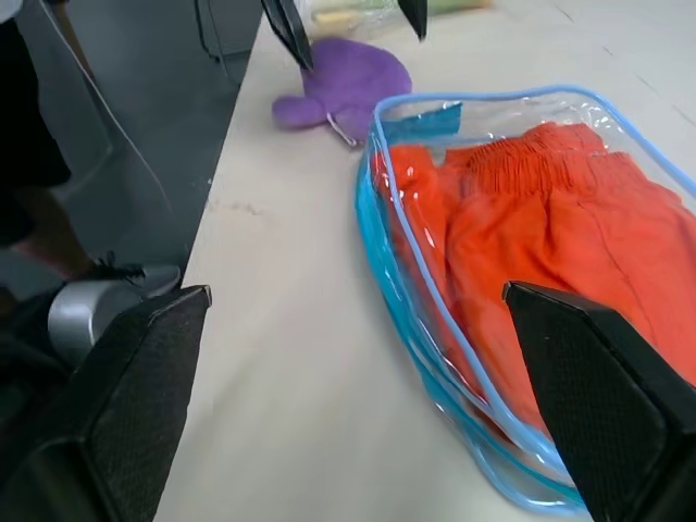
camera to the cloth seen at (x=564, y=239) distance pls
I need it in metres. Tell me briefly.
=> Its depth is about 0.212 meters.
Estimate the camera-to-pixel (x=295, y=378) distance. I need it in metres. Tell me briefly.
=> Looks like 0.198 meters.
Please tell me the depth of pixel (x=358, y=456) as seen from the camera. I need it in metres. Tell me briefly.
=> 0.173 meters or so.
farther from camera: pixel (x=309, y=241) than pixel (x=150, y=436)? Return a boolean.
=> true
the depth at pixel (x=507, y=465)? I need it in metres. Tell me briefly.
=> Somewhere near 0.167 meters.
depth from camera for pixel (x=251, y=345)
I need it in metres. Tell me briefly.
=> About 0.211 meters from the camera.
